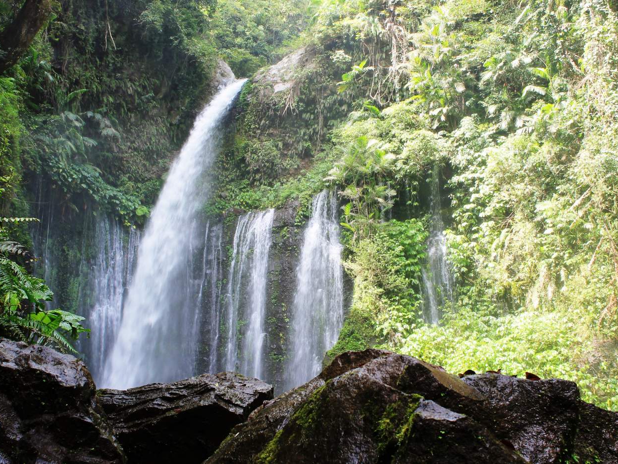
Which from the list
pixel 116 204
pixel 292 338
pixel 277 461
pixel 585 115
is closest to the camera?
pixel 277 461

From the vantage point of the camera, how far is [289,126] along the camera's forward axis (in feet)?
51.3

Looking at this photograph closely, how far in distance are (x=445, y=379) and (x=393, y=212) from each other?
9496 mm

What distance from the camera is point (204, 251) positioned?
13.5m

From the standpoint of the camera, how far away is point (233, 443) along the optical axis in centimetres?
279

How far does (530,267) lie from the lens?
8520mm

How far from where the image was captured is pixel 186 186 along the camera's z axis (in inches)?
591

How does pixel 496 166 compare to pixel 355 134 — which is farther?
pixel 355 134

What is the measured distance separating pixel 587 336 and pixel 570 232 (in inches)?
81.4

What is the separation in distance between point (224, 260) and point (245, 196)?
2609 mm

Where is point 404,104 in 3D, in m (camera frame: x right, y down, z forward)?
(2.89, -3.88, 12.23)

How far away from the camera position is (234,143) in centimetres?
1599

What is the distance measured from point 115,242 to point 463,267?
36.3 feet

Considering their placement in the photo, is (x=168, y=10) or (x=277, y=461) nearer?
(x=277, y=461)

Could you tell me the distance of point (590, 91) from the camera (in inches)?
306

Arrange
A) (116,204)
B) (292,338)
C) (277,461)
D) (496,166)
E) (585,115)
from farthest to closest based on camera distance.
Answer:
(116,204) → (292,338) → (496,166) → (585,115) → (277,461)

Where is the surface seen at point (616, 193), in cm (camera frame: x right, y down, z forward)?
(544, -68, 716)

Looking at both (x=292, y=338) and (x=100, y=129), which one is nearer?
(x=292, y=338)

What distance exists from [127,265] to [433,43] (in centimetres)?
1229

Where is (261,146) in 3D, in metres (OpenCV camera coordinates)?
(-1.84, -3.27, 15.43)

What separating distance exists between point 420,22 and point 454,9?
1.95 m

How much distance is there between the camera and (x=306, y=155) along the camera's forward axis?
15.1 metres

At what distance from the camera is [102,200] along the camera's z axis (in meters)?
13.2
